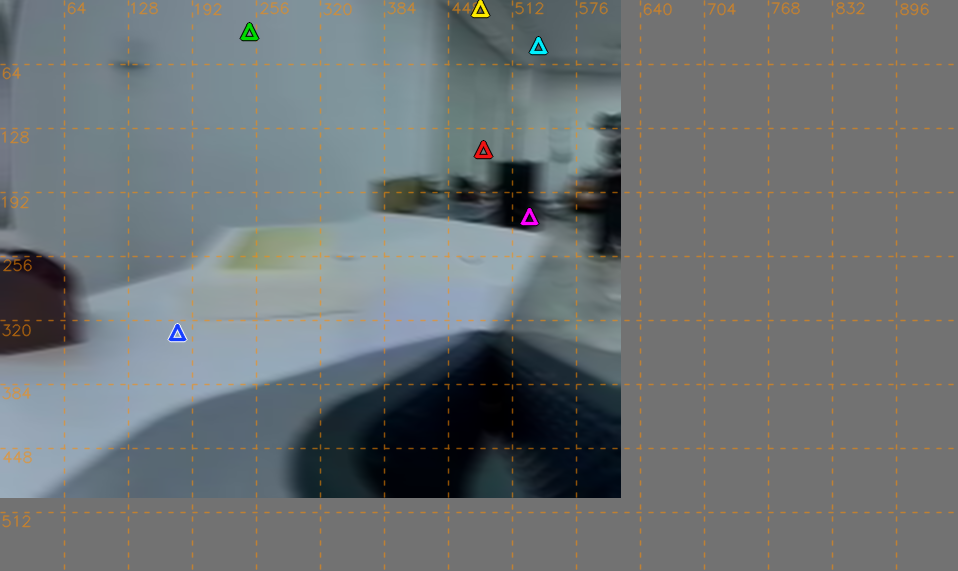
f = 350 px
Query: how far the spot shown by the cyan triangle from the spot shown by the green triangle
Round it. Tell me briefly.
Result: approx 15 ft
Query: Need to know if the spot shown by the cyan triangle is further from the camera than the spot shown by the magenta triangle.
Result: yep
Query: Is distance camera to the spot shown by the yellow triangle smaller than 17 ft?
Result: yep
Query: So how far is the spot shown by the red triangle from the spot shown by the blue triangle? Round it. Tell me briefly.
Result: I get 13 ft.
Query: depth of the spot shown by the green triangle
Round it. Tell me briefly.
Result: It's about 4 ft away.
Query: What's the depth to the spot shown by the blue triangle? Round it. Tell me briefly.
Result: It's 2 ft away.
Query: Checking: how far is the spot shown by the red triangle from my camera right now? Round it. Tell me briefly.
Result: Approximately 12 ft.
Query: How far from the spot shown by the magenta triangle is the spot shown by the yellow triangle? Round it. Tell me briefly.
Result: That's roughly 7 ft.
